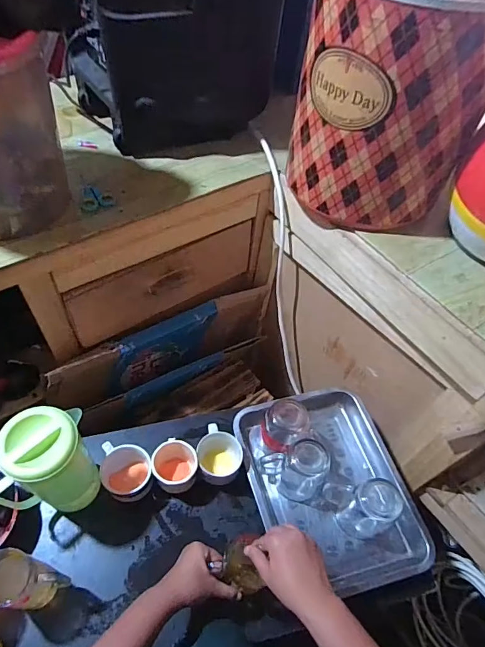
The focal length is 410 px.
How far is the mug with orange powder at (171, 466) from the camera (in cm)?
72.3
